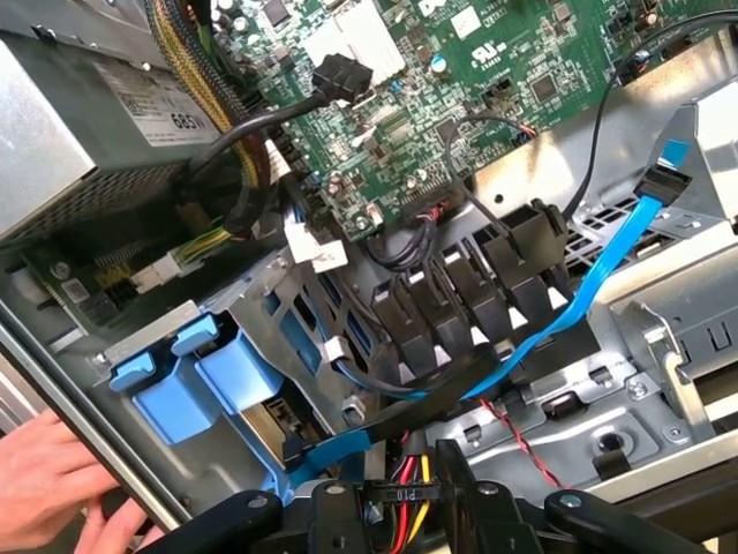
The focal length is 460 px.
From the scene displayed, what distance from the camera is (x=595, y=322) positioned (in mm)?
217

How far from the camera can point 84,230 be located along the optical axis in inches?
7.76

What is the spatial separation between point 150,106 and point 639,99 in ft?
0.887

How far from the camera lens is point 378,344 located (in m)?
0.264

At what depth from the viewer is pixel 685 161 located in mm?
202

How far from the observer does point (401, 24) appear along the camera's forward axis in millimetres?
253

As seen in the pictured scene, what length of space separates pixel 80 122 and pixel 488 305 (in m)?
0.181

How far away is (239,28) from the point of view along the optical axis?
0.257m

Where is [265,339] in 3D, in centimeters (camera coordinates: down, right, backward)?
(2.2, -4.0, -17.6)

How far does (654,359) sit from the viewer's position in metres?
0.182

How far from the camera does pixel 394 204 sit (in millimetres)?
285

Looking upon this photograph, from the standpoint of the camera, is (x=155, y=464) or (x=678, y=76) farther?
(x=678, y=76)

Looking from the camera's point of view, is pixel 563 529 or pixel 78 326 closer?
pixel 563 529

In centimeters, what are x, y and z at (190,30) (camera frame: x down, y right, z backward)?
(-10.6, -7.4, -18.9)

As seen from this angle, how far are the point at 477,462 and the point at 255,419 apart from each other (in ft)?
0.368

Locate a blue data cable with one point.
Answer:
(589, 300)

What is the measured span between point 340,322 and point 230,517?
0.515 feet
